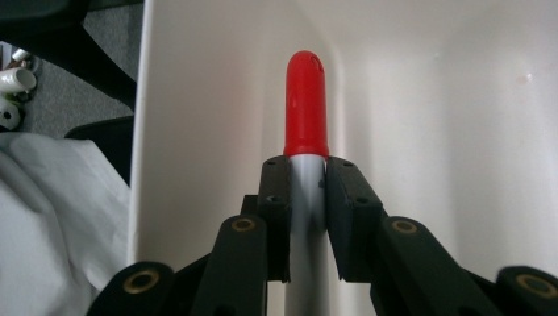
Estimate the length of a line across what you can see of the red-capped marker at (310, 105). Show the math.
Actual size ≈ 1.7 cm
Endpoints: (286, 105), (325, 105)
Size in the image = 325 − 286 = 39 px
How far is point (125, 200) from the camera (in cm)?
33.1
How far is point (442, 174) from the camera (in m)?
0.179
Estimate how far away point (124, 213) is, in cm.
33.2
